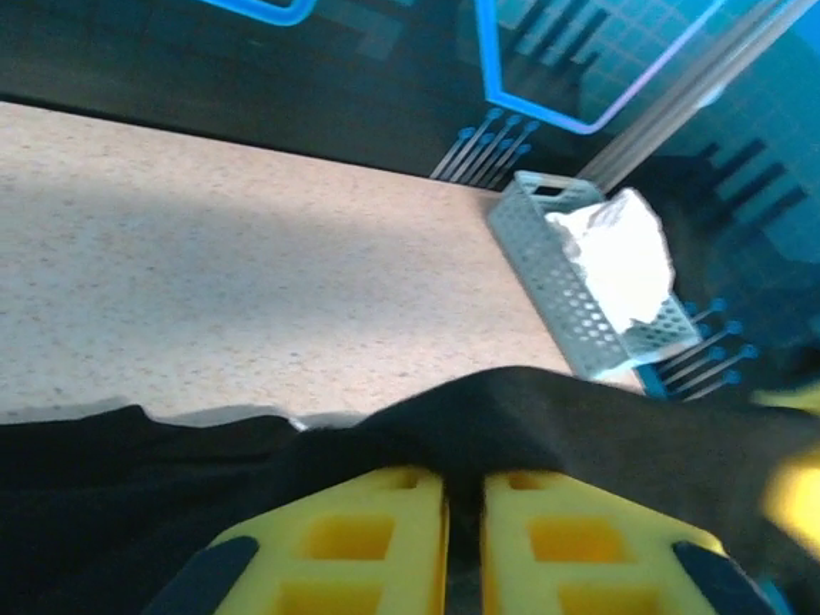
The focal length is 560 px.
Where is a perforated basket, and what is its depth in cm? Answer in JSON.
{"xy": [596, 353], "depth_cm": 67.0}
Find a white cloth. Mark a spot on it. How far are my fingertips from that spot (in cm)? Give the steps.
Where the fingertips would meet: at (463, 481), depth: about 9.3 cm
White cloth: at (613, 239), depth: about 77.9 cm
Forward = object depth - fingertip depth = 77.9 - 9.3 = 68.6 cm
Right of the fingertips: about 22.0 cm
Down from the fingertips: about -8.8 cm
Total distance = sqrt(forward^2 + right^2 + down^2) = sqrt(68.6^2 + 22.0^2 + (-8.8)^2) = 72.6 cm
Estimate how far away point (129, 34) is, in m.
0.457
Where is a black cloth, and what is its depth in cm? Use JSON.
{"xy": [111, 495], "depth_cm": 31.0}
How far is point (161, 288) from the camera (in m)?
0.440
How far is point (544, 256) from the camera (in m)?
0.710
